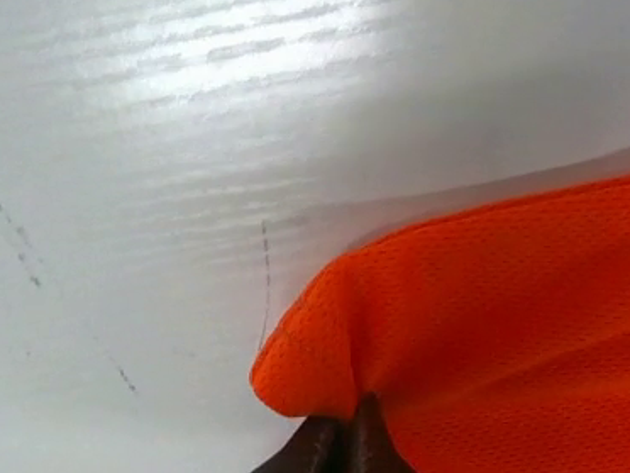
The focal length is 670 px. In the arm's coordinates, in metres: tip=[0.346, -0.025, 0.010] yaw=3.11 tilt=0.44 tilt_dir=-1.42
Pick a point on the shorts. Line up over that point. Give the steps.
Shorts: pixel (324, 350)
Spot straight below the gripper: (349, 396)
Gap right in the image ≈ -0.004 m
Gap up in the image ≈ 0.017 m
Image right, in the arm's axes = (cos(yaw), sin(yaw)) = (cos(3.11), sin(3.11)) = (-1.000, 0.032)
Image up, in the arm's axes = (-sin(yaw), cos(yaw)) = (-0.032, -1.000)
Move = gap right · image right + gap up · image up = -0.004 · (-1.000, 0.032) + 0.017 · (-0.032, -1.000) = (0.003, -0.017) m
New position = tip + move = (0.346, -0.025) + (0.003, -0.017) = (0.349, -0.042) m
Distance to move = √(0.003² + (-0.017)²) = 0.017 m
Lined up to begin with (within 0.02 m)? 0.017 < 0.02, so yes
